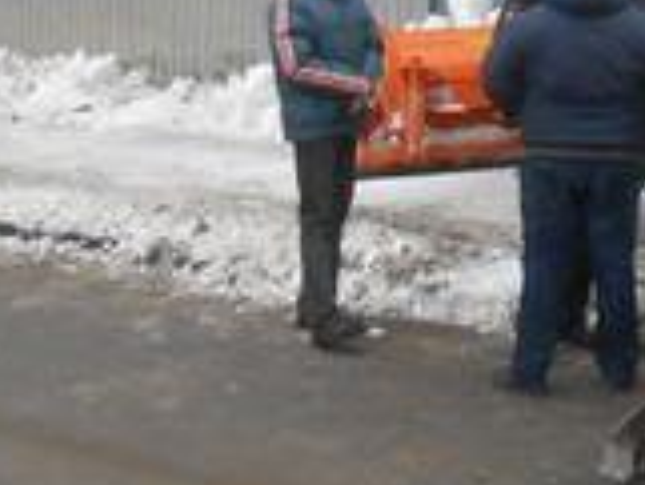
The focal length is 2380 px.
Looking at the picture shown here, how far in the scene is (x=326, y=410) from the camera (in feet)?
28.0

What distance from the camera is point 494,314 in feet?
33.0

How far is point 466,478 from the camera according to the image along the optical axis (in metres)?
7.51

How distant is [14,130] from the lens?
16.5m

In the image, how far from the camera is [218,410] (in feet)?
28.1

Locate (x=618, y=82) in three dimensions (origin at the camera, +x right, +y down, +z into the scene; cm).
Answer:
(102, -55, 818)

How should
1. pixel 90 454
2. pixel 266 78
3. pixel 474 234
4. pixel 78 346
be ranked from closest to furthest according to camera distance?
pixel 90 454
pixel 78 346
pixel 474 234
pixel 266 78

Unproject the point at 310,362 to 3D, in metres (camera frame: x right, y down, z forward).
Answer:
(-0.04, 0.46, 9.34)

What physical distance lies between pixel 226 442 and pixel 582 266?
1501mm

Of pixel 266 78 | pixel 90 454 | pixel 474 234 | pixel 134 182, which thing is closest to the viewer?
pixel 90 454

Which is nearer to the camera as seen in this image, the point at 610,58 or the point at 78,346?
the point at 610,58

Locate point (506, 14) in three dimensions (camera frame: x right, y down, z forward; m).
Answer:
(0.75, -0.93, 9.69)

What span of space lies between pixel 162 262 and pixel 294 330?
1.69m

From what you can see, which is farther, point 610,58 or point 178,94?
point 178,94

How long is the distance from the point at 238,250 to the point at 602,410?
336 cm

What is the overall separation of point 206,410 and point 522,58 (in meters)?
1.67

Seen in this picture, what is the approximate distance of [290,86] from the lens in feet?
31.2

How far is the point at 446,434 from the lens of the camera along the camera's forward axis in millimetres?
8084

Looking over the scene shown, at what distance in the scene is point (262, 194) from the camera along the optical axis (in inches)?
515

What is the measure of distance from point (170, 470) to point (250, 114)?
8.48 m

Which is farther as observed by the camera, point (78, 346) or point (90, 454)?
point (78, 346)

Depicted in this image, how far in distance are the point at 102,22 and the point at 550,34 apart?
1078 cm

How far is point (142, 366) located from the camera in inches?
367
